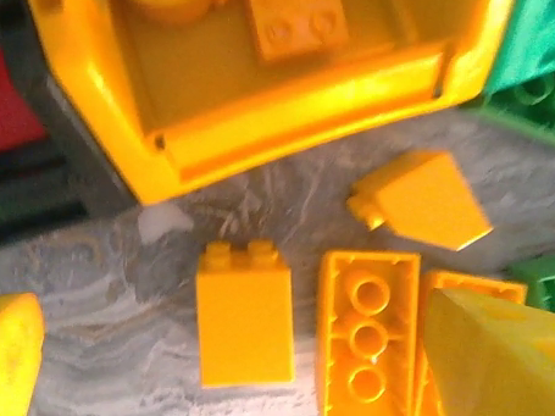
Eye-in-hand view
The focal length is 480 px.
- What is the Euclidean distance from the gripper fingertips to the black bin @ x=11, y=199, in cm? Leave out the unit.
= 8.8
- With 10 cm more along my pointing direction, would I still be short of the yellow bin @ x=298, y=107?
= no
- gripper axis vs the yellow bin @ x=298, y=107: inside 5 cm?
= yes
